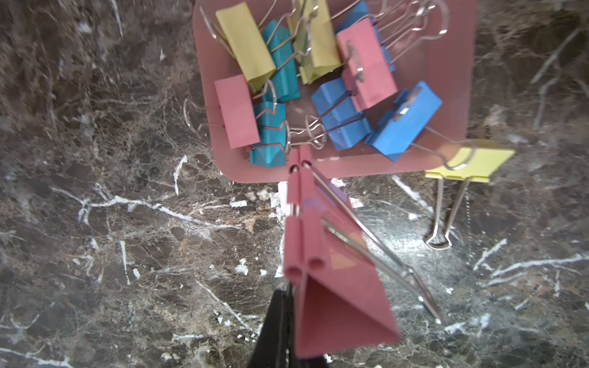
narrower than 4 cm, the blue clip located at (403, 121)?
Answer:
Yes
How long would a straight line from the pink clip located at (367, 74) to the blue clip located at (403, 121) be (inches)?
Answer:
It comes to 1.7 in.
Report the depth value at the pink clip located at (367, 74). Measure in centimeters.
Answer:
Depth: 14.1 cm.
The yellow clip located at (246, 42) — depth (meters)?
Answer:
0.153 m, roughly.
